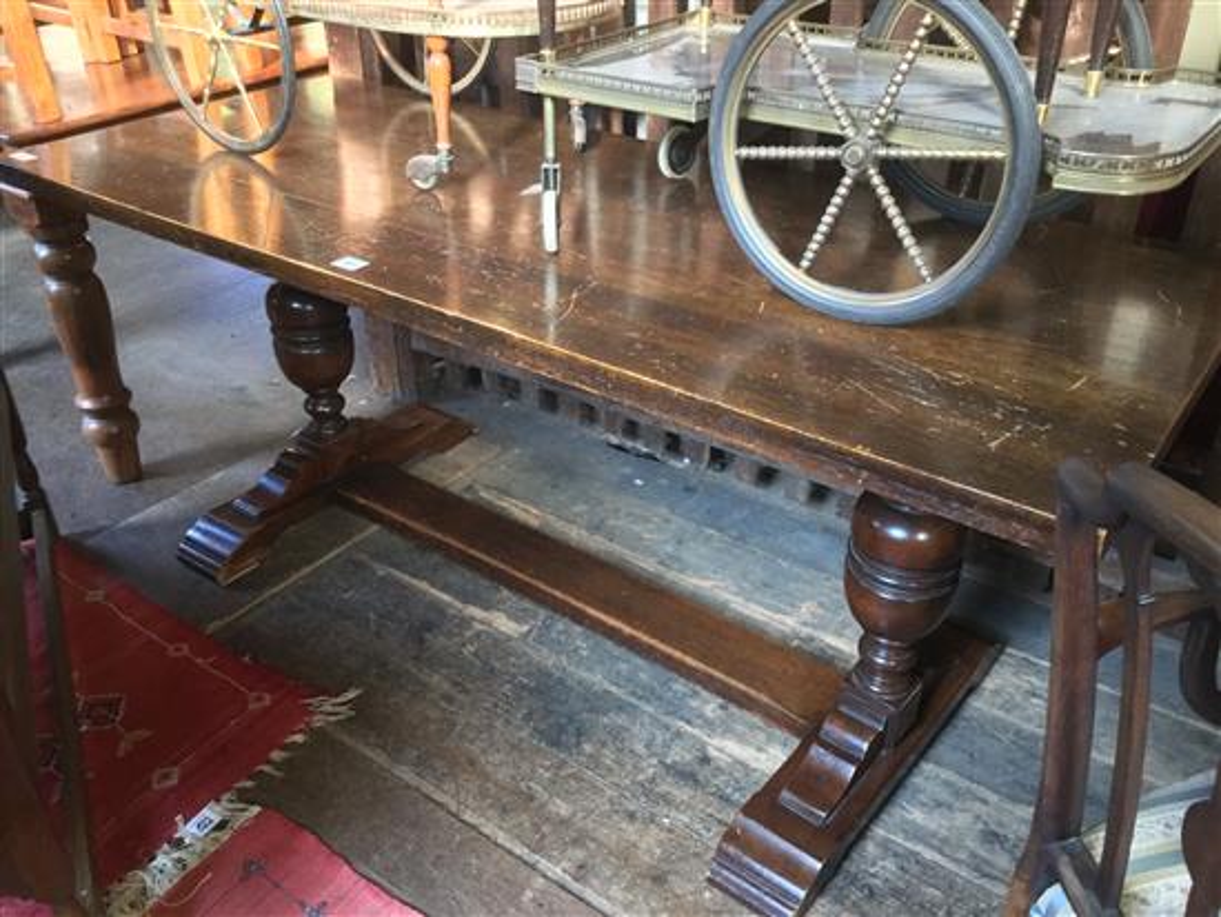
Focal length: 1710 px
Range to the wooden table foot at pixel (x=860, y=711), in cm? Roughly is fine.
Approx. 291 cm.
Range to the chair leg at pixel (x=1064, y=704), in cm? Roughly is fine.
Approx. 214 cm.
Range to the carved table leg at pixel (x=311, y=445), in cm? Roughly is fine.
Approx. 371 cm.
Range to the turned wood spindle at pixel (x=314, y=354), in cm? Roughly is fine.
Approx. 355 cm.
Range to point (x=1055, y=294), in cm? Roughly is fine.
Approx. 273 cm.
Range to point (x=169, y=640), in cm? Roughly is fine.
Approx. 335 cm.
